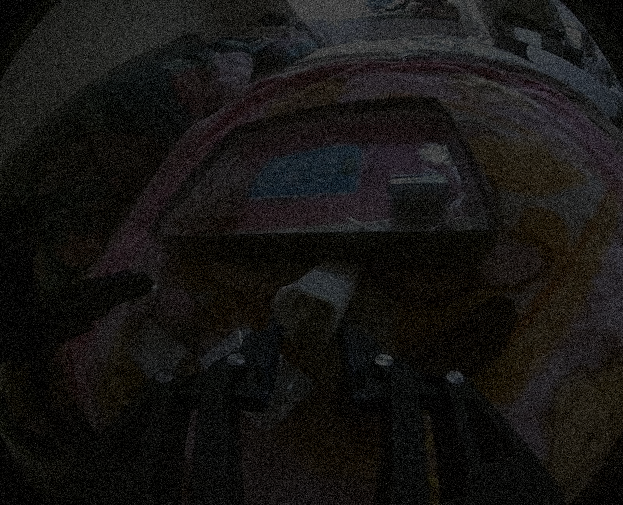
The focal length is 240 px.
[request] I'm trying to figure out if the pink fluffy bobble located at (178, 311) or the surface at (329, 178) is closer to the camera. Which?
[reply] The pink fluffy bobble located at (178, 311)
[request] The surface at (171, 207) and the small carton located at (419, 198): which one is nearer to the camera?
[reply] The small carton located at (419, 198)
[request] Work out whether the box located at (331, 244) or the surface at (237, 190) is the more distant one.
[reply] The surface at (237, 190)
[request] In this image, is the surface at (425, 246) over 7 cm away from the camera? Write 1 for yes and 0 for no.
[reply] 1
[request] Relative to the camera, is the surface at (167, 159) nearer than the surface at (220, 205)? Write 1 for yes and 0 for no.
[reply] 0
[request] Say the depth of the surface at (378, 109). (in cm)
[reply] Around 25.5 cm
